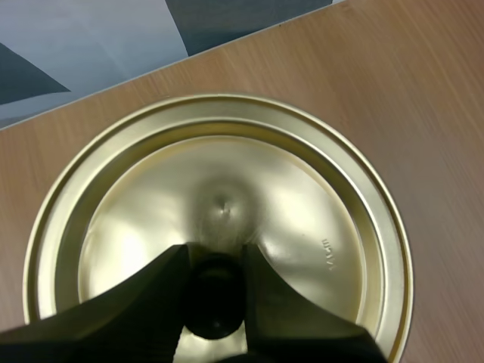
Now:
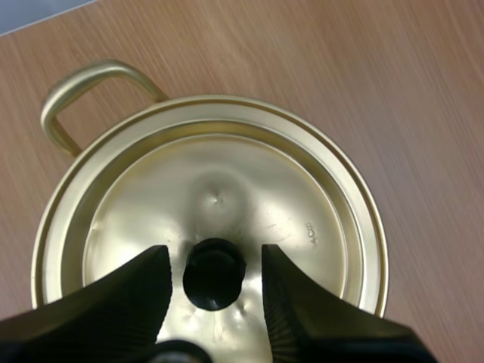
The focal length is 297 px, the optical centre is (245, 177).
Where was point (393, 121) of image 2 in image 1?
[399, 162]
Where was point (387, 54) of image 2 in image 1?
[392, 106]
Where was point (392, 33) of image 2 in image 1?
[397, 89]
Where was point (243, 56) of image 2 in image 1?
hidden
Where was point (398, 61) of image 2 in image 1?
[403, 112]
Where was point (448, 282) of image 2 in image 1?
[457, 311]
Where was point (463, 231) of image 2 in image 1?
[470, 262]
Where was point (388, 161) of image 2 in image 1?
[395, 197]
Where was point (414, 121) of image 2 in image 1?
[418, 162]
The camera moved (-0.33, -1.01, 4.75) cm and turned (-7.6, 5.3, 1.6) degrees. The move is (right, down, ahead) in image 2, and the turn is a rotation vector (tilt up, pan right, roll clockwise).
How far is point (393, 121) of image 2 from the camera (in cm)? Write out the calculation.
Match in image 1: (399, 162)
Lens distortion: small
Corrected for the turn = (399, 162) rotated by (7.6, -5.3, -1.6) degrees = (367, 120)
Shift in x = 367 - 393 = -26 px
Pixels from centre = 367 - 245 = 122 px
Depth = (focal length * move right - pixels from centre * move ahead) / shift = (297 * (-0.33) - 122 * 4.75) / (-26) = (-98.01 - 579.5) / (-26) = -677.51 / (-26) = 26.1 cm
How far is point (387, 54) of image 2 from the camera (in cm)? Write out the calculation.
Match in image 1: (392, 106)
Lens distortion: small
Corrected for the turn = (392, 106) rotated by (7.6, -5.3, -1.6) degrees = (362, 63)
Shift in x = 362 - 387 = -25 px
Pixels from centre = 362 - 245 = 117 px
Depth = (focal length * move right - pixels from centre * move ahead) / shift = (297 * (-0.33) - 117 * 4.75) / (-25) = (-98.01 - 555.75) / (-25) = -653.76 / (-25) = 26.2 cm
